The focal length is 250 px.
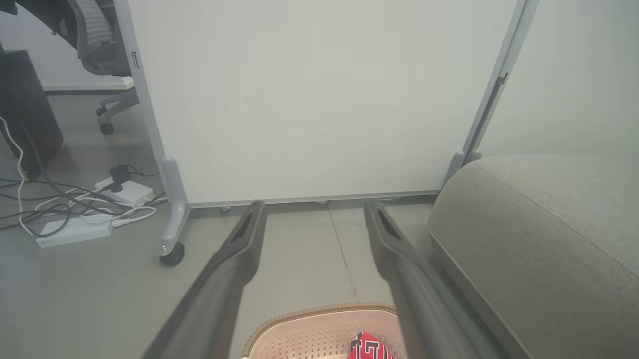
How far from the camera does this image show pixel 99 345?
1.462 feet

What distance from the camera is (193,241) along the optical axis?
70.2cm

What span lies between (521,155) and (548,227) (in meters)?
0.25

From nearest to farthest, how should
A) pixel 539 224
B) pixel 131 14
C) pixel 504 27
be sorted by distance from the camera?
pixel 539 224, pixel 131 14, pixel 504 27

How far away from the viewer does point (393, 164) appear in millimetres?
821

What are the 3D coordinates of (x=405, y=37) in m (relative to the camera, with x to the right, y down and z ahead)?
(0.221, -0.342, 0.606)

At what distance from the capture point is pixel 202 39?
1.702 ft

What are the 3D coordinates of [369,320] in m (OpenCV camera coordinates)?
(0.089, 0.255, 0.416)

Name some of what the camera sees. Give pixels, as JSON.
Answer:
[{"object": "clothing", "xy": [370, 346]}]

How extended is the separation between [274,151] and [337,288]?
1.320 ft

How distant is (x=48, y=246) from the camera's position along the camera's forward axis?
0.64 meters

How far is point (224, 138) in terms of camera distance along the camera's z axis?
650mm

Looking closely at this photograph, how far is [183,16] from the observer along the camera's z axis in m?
0.49

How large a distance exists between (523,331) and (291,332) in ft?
1.29

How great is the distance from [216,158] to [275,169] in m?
0.17

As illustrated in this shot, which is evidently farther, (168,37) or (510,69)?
(510,69)

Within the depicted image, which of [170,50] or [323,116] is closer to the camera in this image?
[170,50]

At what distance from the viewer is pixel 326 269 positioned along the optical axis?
2.132 feet
